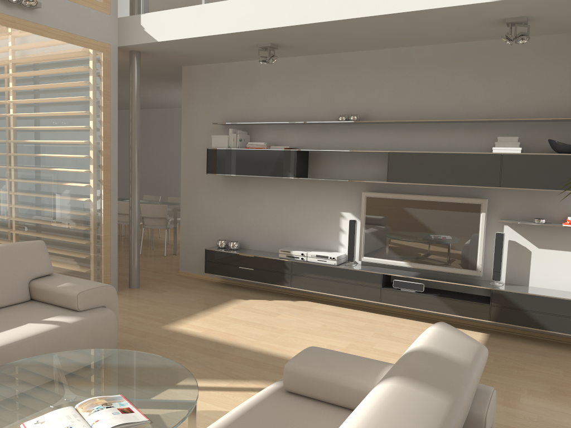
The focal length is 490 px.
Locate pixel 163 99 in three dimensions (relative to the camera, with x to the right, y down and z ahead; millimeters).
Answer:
(-2417, -2263, 9766)

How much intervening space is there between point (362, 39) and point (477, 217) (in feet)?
6.55

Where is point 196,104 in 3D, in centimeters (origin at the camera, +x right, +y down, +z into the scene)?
(-112, -138, 624)

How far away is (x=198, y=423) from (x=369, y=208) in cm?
295

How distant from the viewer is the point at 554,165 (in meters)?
4.11

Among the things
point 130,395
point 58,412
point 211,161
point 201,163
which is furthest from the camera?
point 201,163

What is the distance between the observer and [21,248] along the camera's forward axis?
368cm

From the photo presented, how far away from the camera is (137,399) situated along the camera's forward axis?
2322 mm

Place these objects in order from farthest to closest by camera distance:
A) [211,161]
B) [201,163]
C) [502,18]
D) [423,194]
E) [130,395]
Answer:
[201,163]
[211,161]
[423,194]
[502,18]
[130,395]

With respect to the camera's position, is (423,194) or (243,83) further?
(243,83)

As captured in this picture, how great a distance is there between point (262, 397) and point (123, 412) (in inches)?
24.1

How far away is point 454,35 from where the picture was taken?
443cm

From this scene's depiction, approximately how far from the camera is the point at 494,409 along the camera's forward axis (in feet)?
6.92

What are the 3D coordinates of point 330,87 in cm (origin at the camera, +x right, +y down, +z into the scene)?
(49, -137, 535)

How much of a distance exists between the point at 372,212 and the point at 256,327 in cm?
168

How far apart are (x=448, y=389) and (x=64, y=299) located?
9.22ft

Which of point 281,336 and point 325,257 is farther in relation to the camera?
point 325,257

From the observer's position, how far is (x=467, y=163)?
4.44 meters

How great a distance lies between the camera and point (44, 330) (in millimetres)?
3088

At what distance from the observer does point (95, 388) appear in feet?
7.96

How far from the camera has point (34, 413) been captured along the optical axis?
2166 millimetres

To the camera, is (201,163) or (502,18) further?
(201,163)

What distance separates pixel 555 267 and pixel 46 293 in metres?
4.23
